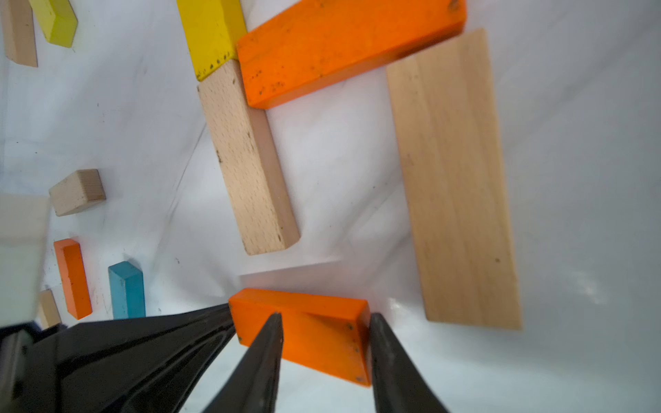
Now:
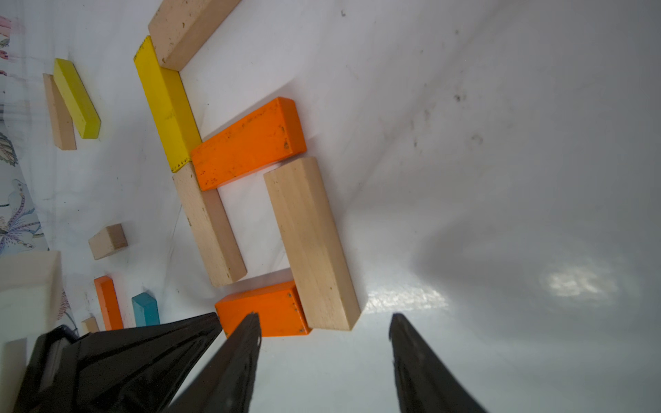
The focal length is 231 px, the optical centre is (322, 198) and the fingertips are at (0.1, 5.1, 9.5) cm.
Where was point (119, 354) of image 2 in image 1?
[118, 355]
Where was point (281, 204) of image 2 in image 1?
[418, 115]
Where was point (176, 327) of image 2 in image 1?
[191, 319]
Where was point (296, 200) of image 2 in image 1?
[459, 105]
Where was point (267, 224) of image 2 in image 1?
[350, 165]
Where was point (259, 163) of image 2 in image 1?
[381, 47]
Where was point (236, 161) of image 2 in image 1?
[331, 48]
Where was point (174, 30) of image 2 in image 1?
out of view
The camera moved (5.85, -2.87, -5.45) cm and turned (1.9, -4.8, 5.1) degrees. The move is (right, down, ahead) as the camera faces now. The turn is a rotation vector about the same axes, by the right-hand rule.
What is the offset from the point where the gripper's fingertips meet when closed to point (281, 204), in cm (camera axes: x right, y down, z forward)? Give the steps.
Same point in image 1: (418, 115)
Lens distortion: small
Without the rotation = (418, 115) rotated by (-1.9, 4.8, -5.1) degrees = (432, 111)
Shift in x = 432 - 281 = 151 px
Pixels from centre = 432 - 322 = 110 px
Depth = (focal length × move right - pixels from centre × move ahead) / shift = (231 × 5.85 - 110 × (-5.45)) / 151 = (1351.35 - (-599.5)) / 151 = 1950.85 / 151 = 12.9 cm
Right of the camera = (x - centre x) × depth / focal length = (281 - 322) × 12.9 / 231 = -2.3 cm
Down from the camera = (y - centre y) × depth / focal length = (204 - 198) × 12.9 / 231 = 0.3 cm
Offset = (right, down, depth) - fingertips = (-2.3, 0.3, 12.9) - (0.1, 5.1, 9.5) = (-2.4, -4.8, 3.4) cm
Between the fingers? no
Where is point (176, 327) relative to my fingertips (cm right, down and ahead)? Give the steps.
Same point in image 1: (191, 319)
Lens distortion: small
Without the rotation = (191, 319) rotated by (-1.9, 4.8, -5.1) degrees = (224, 334)
Shift in x = 224 - 176 = 48 px
Pixels from centre = 224 - 322 = -98 px
Depth = (focal length × move right - pixels from centre × move ahead) / shift = (231 × 5.85 - (-98) × (-5.45)) / 48 = (1351.35 - 534.1) / 48 = 817.25 / 48 = 17.0 cm
Right of the camera ≈ -10.8 cm
Down from the camera ≈ 8.9 cm
Offset = (right, down, depth) - fingertips = (-10.8, 8.9, 17.0) - (0.1, 5.1, 9.5) = (-10.9, 3.8, 7.5) cm
Between the fingers? no
